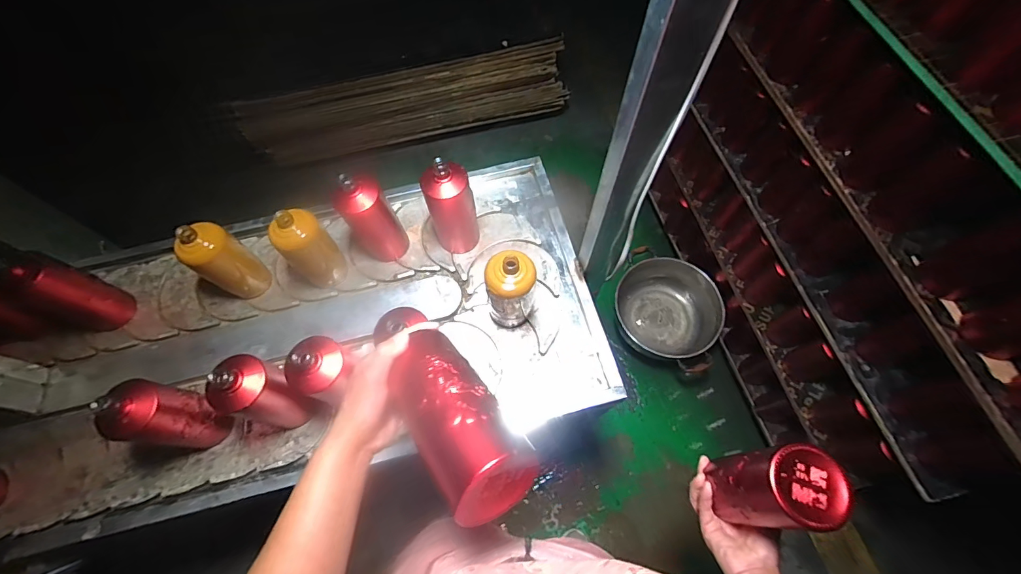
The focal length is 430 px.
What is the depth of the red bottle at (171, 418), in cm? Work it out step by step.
Opposite edges: (91, 405), (234, 421)
Actual span ~ 21.9 cm
Apparent span = sqrt((234 - 91)**2 + (421 - 405)**2) = 144 px
Depth = focal length * actual span / apparent span = 430 * 21.9 / 144 = 65.4 cm
